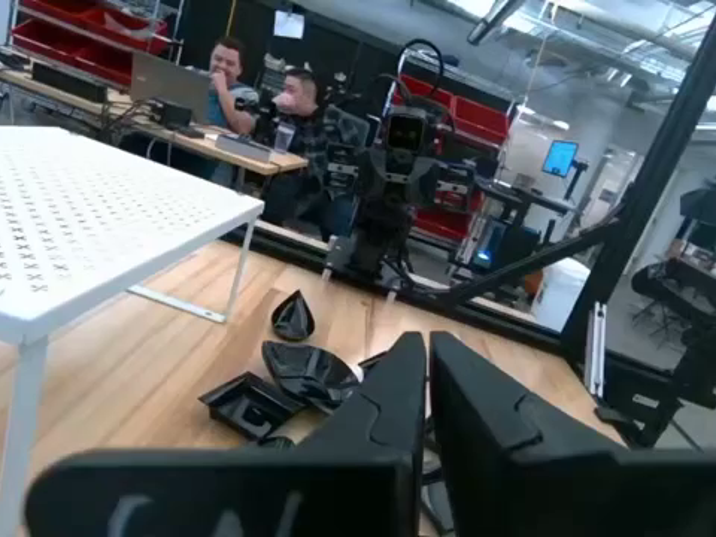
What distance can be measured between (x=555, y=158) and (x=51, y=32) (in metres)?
3.57

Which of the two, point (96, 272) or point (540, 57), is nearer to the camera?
point (96, 272)

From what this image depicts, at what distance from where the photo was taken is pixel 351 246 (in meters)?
0.84

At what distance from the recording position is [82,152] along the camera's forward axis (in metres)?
0.45

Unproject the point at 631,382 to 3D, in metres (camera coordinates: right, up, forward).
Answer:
(0.465, -0.194, 0.788)

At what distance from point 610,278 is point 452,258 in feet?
9.60

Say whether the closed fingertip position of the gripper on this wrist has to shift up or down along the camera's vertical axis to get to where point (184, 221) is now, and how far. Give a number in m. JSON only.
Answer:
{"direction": "up", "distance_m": 0.055}

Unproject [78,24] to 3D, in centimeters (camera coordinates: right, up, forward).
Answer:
(-176.2, 154.2, 314.2)

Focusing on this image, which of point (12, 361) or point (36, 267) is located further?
point (12, 361)

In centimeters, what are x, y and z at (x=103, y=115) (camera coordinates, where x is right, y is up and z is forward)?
(-112.3, 67.7, 219.7)

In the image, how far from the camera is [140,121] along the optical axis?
2.16m

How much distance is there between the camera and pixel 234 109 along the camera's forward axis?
258.5cm

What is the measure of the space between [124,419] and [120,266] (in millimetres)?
149

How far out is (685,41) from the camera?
3509 millimetres

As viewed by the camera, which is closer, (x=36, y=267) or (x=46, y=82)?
(x=36, y=267)

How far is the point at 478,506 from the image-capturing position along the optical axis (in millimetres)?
70

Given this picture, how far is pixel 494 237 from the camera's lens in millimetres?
3614

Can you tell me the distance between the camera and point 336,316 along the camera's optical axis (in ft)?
2.11

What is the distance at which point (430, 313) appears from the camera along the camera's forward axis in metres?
0.78

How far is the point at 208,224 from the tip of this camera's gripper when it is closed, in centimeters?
30.5

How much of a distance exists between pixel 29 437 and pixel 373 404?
0.22 m

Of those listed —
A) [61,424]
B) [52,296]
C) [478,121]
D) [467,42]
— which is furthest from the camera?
[467,42]

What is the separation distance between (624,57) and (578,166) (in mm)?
978

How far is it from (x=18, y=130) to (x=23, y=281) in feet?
0.99

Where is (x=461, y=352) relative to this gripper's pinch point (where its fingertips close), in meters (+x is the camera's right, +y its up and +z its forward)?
(0.003, 0.004, -0.018)

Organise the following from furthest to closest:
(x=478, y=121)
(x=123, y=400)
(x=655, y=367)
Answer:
(x=478, y=121) > (x=655, y=367) > (x=123, y=400)

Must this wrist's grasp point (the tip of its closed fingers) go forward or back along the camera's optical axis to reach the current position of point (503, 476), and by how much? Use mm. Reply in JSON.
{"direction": "back", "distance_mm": 50}
